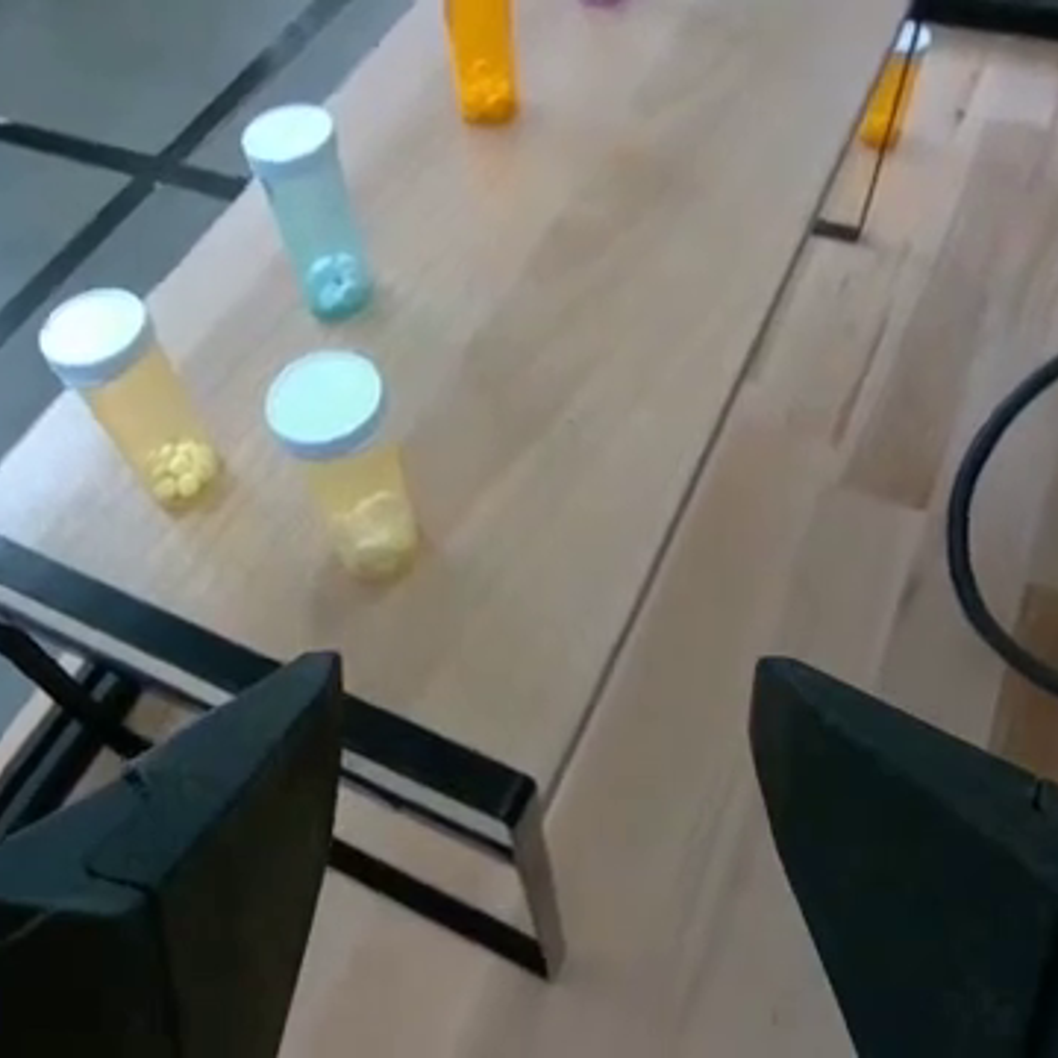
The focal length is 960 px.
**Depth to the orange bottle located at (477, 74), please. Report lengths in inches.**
13.6 inches

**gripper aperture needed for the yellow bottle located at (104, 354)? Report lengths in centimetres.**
2.2 centimetres

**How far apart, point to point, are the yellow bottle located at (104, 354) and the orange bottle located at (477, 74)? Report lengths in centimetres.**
19.5 centimetres

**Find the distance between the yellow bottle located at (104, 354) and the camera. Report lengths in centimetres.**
22.5 centimetres

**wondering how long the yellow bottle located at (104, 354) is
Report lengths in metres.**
0.067 metres

